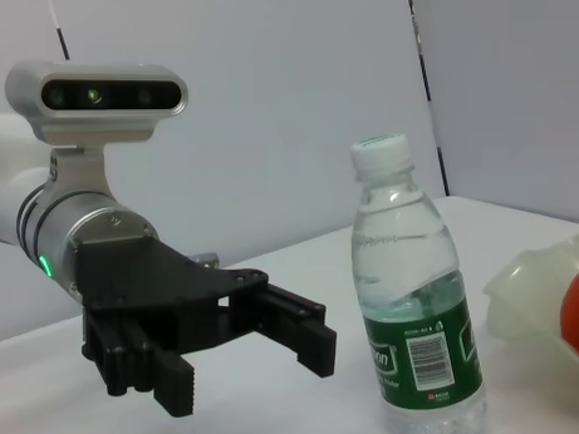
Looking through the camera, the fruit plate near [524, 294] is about 20.3 in away.
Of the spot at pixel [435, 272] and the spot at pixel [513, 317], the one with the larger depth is the spot at pixel [513, 317].
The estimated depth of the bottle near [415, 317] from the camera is 16.1 in.
